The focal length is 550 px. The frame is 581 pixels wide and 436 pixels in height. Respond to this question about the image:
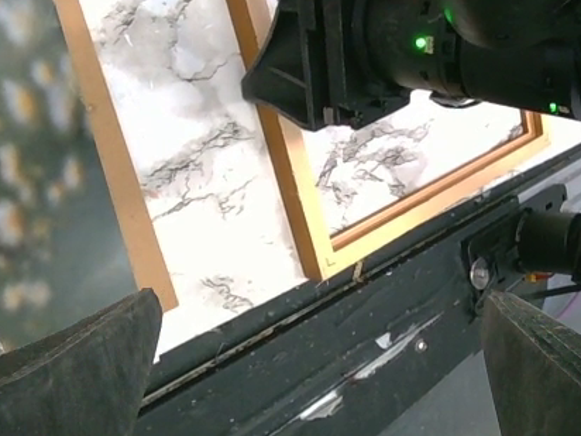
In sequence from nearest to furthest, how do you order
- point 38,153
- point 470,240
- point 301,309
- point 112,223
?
point 38,153 < point 112,223 < point 301,309 < point 470,240

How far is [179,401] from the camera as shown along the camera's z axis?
0.337 meters

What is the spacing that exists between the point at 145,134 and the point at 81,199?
51 millimetres

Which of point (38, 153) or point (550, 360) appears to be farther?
point (38, 153)

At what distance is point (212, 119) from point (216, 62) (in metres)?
0.034

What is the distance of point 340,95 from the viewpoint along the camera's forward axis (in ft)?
0.880

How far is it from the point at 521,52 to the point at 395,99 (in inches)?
3.92

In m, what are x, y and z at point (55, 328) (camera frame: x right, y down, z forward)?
(-0.118, 0.056, 0.289)

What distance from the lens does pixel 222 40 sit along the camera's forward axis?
1.129 ft

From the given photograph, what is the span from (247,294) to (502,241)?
0.293 metres

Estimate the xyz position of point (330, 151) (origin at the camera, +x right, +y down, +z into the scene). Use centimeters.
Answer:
(3.0, -4.8, 40.0)

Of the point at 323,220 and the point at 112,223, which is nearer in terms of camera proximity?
the point at 112,223

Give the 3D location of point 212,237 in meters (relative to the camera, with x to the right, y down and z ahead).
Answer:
(-0.047, 0.012, 0.345)

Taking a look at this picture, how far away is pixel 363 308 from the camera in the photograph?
43.0 cm

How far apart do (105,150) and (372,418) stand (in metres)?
0.289

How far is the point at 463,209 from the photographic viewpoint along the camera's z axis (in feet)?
1.654

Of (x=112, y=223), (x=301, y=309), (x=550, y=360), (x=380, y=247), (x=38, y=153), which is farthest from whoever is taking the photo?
(x=380, y=247)

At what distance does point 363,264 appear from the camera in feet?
1.412

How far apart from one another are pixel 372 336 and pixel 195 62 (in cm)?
24.5

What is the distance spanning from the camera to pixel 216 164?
34.5 cm

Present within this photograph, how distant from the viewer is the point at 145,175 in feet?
1.045

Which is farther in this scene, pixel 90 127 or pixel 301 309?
pixel 301 309

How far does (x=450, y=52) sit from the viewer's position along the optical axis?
225 millimetres
